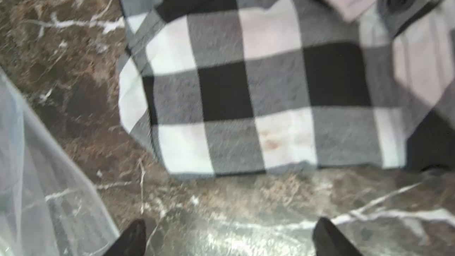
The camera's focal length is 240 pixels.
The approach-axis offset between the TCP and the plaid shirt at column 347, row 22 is 81 mm.
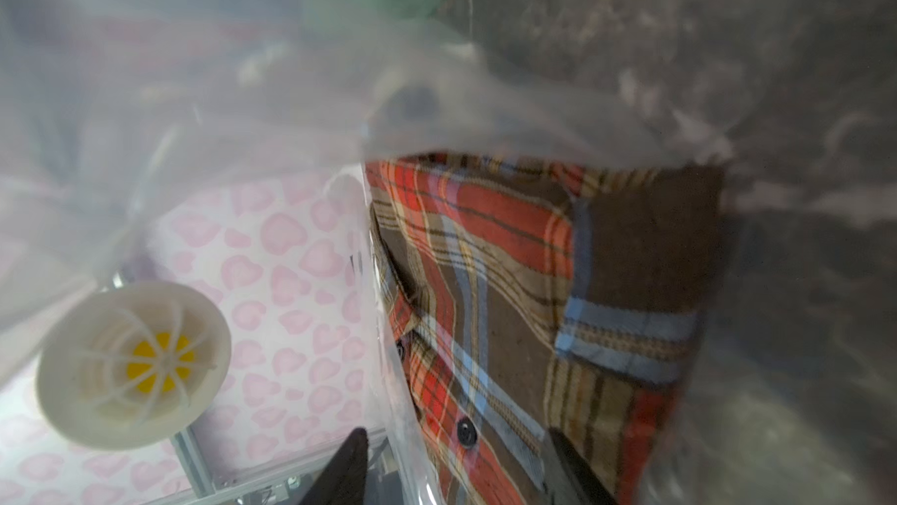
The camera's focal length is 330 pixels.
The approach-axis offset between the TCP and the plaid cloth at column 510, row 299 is 50 mm.
